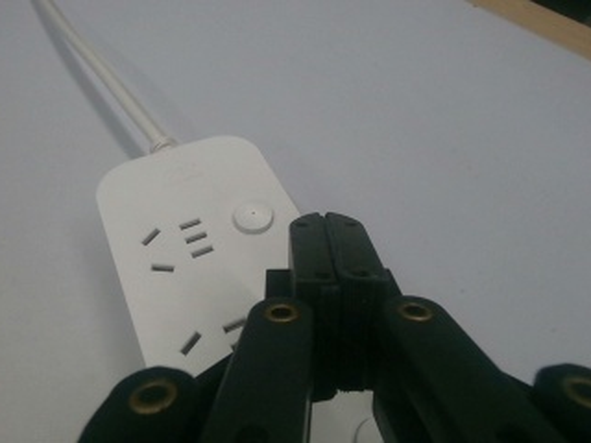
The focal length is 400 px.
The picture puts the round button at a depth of 14.6 cm.
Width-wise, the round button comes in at 1.4 cm.
